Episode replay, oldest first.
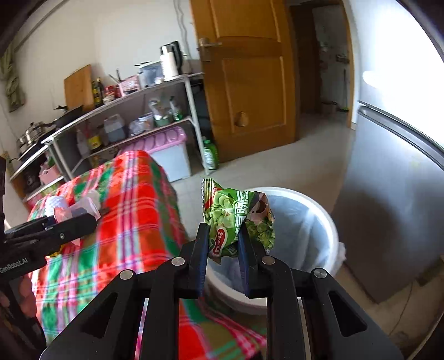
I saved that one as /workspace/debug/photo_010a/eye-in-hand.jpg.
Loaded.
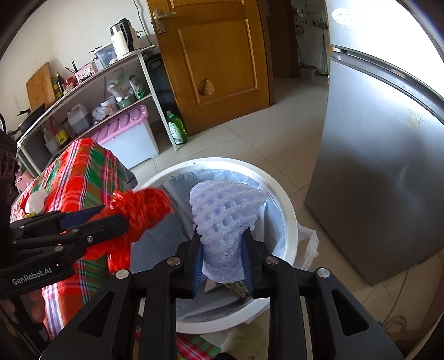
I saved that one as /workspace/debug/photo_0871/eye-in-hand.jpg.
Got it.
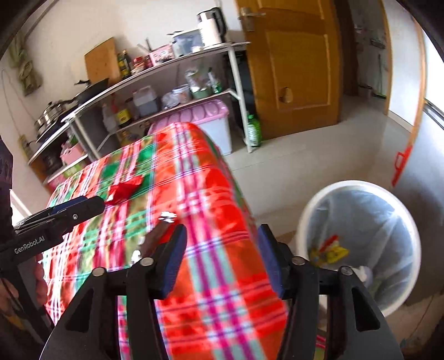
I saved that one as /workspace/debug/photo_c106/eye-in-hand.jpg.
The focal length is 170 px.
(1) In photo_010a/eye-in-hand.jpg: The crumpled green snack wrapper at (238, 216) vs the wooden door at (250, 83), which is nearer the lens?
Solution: The crumpled green snack wrapper.
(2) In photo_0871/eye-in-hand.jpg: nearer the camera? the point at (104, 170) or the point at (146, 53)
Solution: The point at (104, 170).
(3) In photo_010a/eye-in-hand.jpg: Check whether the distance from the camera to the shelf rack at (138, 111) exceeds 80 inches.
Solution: No.
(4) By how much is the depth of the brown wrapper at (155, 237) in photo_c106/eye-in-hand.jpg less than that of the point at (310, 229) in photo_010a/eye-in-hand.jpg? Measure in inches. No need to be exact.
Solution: 4 inches.
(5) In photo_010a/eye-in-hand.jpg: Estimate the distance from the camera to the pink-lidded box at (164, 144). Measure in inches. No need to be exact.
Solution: 42 inches.
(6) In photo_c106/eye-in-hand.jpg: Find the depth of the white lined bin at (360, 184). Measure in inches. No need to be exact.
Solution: 9 inches.
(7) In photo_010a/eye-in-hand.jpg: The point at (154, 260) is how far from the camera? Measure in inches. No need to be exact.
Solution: 8 inches.
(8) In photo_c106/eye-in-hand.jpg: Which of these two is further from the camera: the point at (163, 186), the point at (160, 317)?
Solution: The point at (163, 186).
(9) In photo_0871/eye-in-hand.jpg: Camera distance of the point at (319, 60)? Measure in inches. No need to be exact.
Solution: 82 inches.
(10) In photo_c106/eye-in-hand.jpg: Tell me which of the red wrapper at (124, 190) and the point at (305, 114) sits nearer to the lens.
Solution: The red wrapper at (124, 190).
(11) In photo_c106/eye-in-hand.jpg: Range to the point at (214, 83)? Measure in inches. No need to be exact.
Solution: 41 inches.
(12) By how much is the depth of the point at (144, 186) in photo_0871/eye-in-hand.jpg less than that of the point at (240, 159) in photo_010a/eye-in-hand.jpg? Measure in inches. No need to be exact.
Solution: 45 inches.
